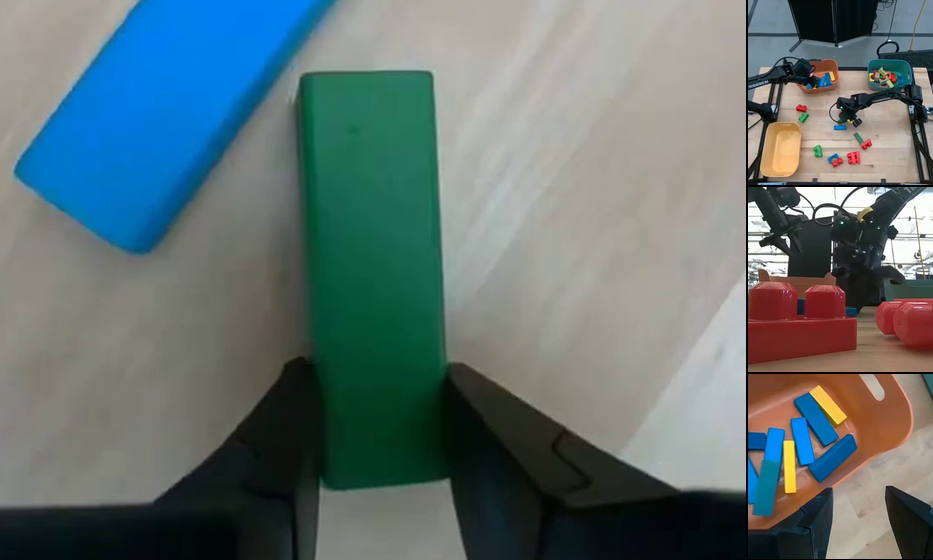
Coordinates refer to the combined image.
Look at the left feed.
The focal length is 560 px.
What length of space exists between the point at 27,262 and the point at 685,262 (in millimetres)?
127

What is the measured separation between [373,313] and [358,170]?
0.081 feet

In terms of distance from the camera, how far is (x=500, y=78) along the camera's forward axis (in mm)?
110

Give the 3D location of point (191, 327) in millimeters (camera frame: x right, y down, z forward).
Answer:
(-34, 9, 100)

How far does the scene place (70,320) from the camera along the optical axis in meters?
0.096

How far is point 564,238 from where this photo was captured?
11.3cm

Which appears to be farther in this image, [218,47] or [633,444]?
[633,444]

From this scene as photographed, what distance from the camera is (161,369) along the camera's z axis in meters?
0.099

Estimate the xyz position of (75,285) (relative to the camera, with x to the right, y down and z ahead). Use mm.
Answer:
(-54, 1, 96)

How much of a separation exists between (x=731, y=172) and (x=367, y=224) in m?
0.078

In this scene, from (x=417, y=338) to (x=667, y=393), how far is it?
5.8 cm

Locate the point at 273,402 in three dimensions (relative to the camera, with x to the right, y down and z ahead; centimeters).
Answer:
(-1.6, 1.9, 8.5)

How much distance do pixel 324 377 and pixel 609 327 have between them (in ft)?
0.196

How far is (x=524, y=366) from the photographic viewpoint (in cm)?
11.3

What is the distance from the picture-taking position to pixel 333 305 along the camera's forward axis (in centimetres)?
9.6

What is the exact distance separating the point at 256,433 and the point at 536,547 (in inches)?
1.44

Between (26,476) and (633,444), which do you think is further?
(633,444)

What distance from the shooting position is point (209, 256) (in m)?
0.101

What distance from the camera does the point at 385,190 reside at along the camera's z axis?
0.318ft

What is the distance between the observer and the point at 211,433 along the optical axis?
0.333 feet
